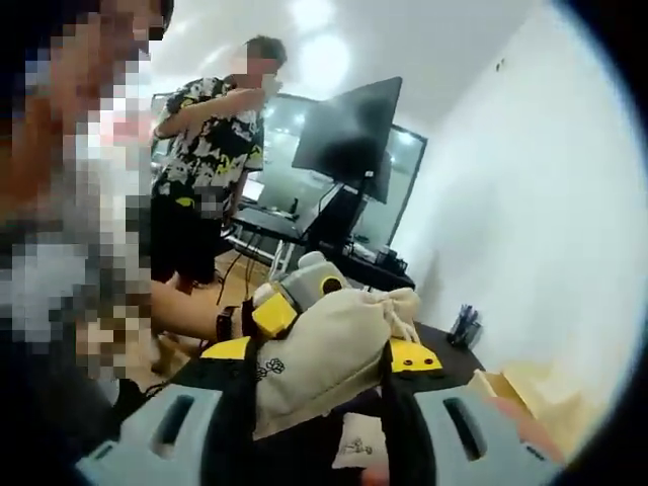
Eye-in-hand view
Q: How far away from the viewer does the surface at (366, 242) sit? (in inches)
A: 103.8 in
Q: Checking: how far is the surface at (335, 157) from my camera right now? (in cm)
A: 72.6 cm
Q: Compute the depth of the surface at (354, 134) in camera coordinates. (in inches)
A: 25.5 in
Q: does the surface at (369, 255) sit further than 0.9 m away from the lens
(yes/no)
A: yes
